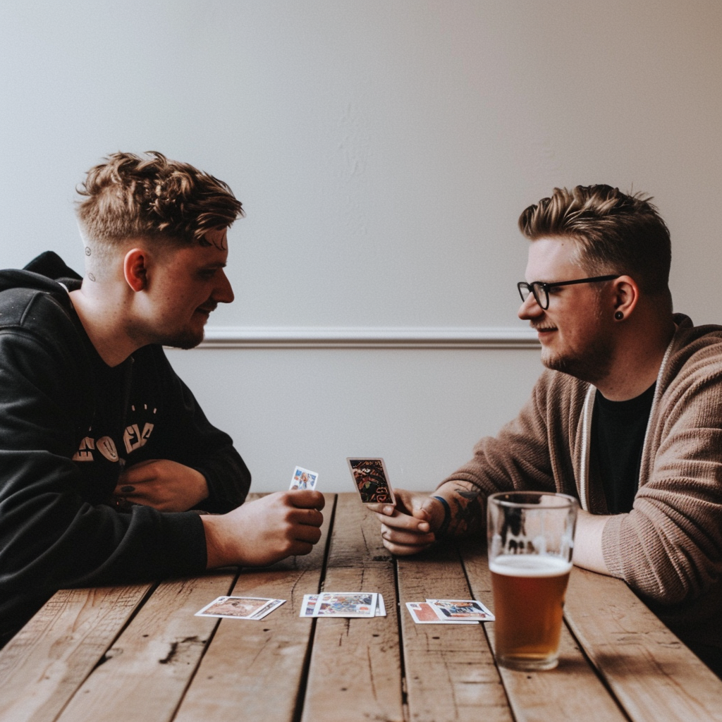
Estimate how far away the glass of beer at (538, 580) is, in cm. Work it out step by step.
Endpoints: (532, 491), (532, 670)
True size ≈ 22.5 cm
Size in the image = 670 - 491 = 179 px
Focal length ≈ 770 px
Depth = focal length · true size / size in the image = 770 · 22.5 / 179 = 96.8 cm
